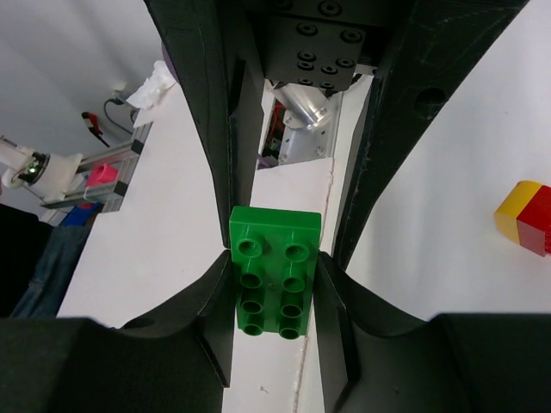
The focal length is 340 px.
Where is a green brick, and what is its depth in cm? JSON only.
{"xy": [274, 241], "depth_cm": 11.9}
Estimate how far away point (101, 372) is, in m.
0.039
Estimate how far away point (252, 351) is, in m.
0.395
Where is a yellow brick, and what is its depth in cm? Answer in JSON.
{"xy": [505, 215], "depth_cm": 25.4}
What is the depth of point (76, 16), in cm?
95.6
